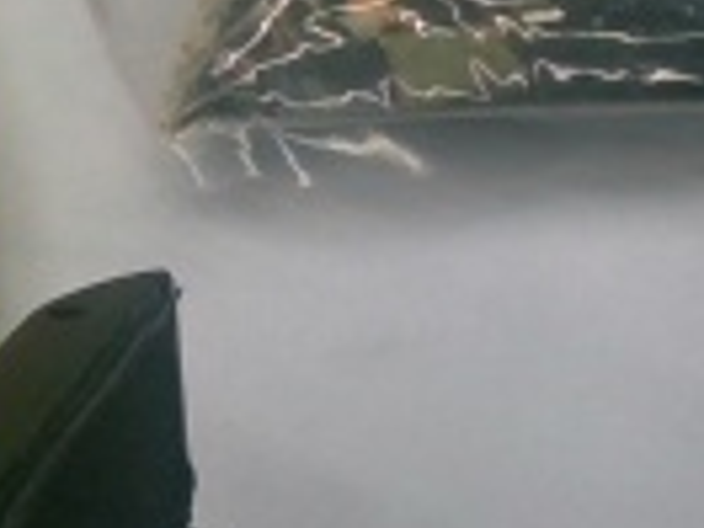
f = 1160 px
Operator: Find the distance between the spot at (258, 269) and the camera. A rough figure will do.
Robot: Estimated at 17 cm.
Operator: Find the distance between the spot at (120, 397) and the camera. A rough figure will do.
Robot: Estimated at 8 cm.
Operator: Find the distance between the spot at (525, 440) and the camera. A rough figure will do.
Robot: Estimated at 15 cm.
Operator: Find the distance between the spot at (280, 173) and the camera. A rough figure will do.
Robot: Estimated at 18 cm.
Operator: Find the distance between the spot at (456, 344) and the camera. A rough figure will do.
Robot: Estimated at 16 cm.
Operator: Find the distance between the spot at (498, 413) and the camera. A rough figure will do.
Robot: Estimated at 15 cm.
